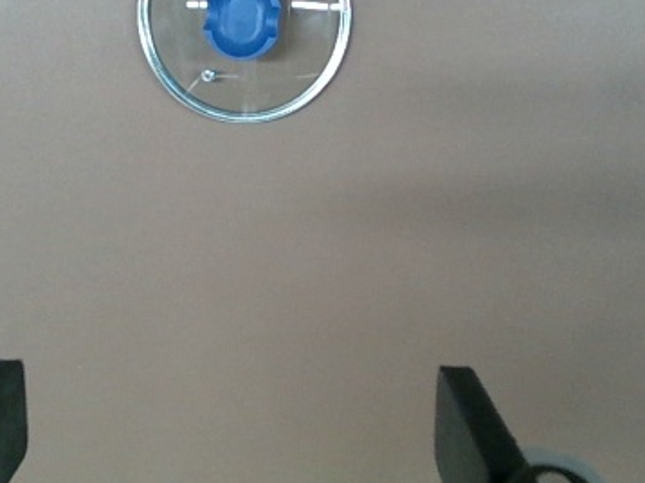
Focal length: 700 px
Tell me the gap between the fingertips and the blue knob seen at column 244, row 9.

approximately 15.2 in

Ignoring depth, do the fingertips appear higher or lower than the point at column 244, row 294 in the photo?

lower

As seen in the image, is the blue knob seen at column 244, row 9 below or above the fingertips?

above

